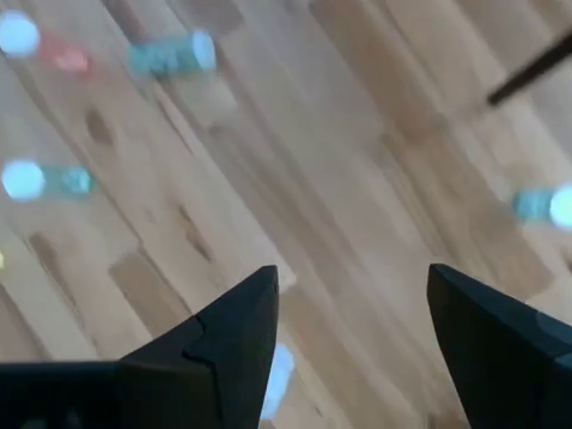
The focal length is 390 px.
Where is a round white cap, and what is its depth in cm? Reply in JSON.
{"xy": [23, 179], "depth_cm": 26.6}
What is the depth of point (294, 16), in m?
0.304
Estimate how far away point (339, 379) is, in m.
0.317
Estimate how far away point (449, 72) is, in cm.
29.7
